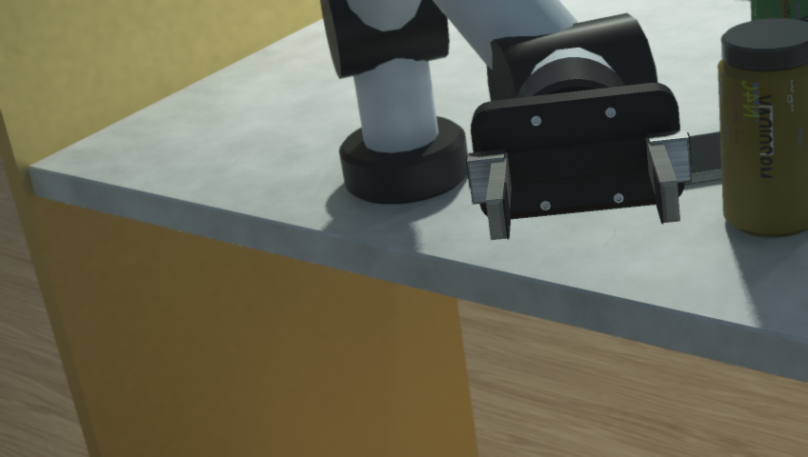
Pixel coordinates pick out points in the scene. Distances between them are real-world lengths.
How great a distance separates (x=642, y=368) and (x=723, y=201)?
1316 mm

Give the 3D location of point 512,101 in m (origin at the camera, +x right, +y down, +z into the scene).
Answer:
(0.051, -0.060, 0.632)

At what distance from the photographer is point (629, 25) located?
2.485ft

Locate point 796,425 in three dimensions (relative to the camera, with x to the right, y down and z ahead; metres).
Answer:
(0.580, 0.291, 1.981)

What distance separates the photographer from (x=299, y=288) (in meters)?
1.496

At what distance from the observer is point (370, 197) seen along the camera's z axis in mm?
1000

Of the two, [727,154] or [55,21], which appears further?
[55,21]

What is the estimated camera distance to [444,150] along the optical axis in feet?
3.252

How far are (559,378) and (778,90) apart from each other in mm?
1397

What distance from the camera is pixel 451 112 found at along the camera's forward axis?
1150 millimetres

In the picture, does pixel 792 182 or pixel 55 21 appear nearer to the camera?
pixel 792 182

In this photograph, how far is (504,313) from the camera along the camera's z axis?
2.389m

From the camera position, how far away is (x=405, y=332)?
1673mm

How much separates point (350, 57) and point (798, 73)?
311 millimetres

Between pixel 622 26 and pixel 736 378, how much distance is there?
1453 millimetres

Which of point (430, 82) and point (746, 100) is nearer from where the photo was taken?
point (746, 100)

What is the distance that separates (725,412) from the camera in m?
2.032
